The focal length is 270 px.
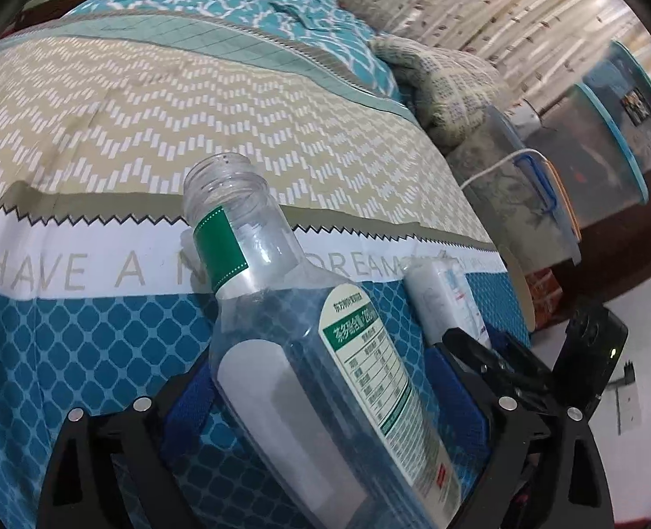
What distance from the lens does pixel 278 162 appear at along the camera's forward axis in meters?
0.20

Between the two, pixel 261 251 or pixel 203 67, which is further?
pixel 203 67

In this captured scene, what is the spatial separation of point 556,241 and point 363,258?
2.042 feet

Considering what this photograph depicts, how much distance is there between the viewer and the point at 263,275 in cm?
9.3

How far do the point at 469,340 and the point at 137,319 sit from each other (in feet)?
0.66

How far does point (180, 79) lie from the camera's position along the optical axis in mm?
188

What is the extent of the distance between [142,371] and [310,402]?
7.6 centimetres

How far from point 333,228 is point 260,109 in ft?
0.49

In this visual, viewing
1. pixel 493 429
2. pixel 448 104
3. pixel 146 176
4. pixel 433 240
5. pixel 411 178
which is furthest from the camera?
pixel 448 104

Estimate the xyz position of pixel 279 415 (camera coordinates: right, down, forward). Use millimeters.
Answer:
(-14, 47, 73)

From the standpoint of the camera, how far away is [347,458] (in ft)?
0.23

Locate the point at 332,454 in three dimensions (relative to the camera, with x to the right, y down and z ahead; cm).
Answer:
(0.2, 5.9, 6.9)

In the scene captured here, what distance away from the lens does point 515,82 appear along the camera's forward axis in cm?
80.9

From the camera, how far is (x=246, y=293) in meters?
0.09

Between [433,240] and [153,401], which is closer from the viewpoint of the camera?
[153,401]

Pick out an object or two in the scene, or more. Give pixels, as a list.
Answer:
- uncapped clear bottle [307, 343]
- bed [114, 127]

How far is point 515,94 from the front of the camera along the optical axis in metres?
0.84

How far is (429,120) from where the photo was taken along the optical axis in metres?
0.62
